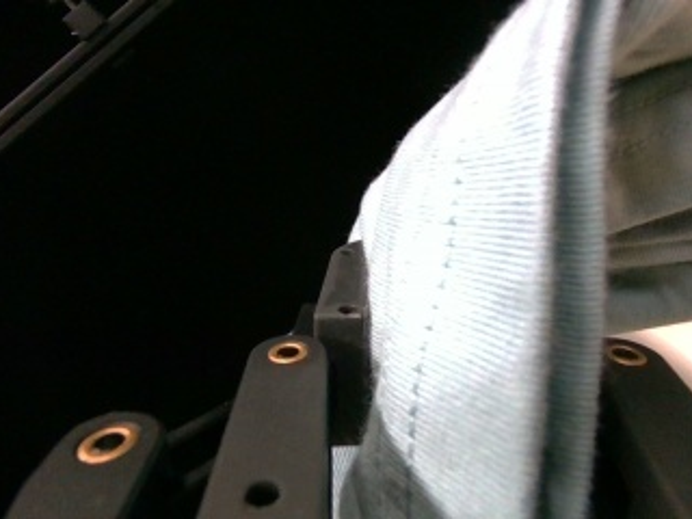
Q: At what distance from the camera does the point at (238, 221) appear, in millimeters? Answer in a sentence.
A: In camera coordinates, the point at (238, 221) has a depth of 880 millimeters.
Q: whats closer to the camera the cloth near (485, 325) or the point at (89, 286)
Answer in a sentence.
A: When the cloth near (485, 325) and the point at (89, 286) are compared by distance to the camera, the closer is the cloth near (485, 325).
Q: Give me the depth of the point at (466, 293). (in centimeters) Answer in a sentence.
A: In camera coordinates, the point at (466, 293) has a depth of 6.2 centimeters.
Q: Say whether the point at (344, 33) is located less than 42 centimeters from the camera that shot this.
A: no
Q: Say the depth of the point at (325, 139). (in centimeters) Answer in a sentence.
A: Looking through the camera, the point at (325, 139) is about 86.8 centimeters away.
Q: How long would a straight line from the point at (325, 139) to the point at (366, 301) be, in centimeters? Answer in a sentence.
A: The segment joining the point at (325, 139) and the point at (366, 301) has a length of 80.7 centimeters.
